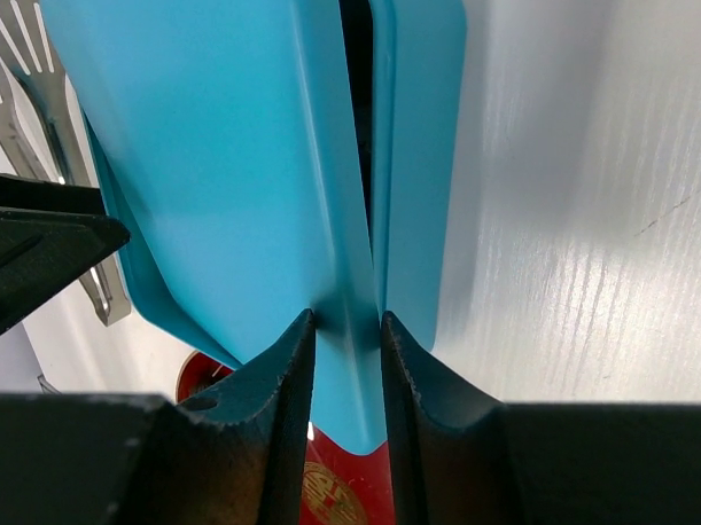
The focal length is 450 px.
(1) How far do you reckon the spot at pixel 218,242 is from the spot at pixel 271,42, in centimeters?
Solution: 9.6 cm
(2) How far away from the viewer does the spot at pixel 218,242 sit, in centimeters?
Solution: 18.5 cm
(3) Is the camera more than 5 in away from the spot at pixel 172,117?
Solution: yes
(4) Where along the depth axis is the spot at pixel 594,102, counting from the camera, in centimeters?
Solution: 14.9 cm
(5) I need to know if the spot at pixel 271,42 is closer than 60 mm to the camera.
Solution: no
